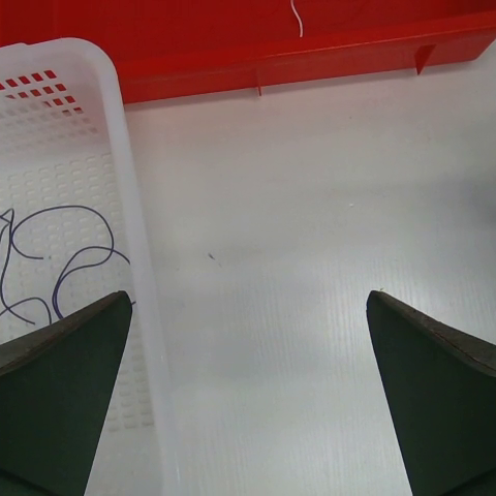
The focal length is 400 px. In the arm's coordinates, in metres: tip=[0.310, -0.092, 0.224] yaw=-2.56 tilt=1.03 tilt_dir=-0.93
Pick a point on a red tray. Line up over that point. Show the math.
Red tray: at (179, 40)
Spot straight below the gripper: (261, 312)
Offset right in the picture ≈ -0.078 m
Offset up in the picture ≈ 0.268 m
Picture right, in the arm's axes = (cos(yaw), sin(yaw)) = (cos(-2.56), sin(-2.56)) = (-0.836, -0.549)
Picture up, in the arm's axes = (-sin(yaw), cos(yaw)) = (0.549, -0.836)
Move = offset right · picture right + offset up · picture up = -0.078 · (-0.836, -0.549) + 0.268 · (0.549, -0.836) = (0.212, -0.181) m
Goal = tip + move = (0.310, -0.092) + (0.212, -0.181) = (0.522, -0.273) m
Distance to move = √(0.212² + (-0.181)²) = 0.279 m
Already lined up (within 0.02 m)? 0.279 ≥ 0.02, so no
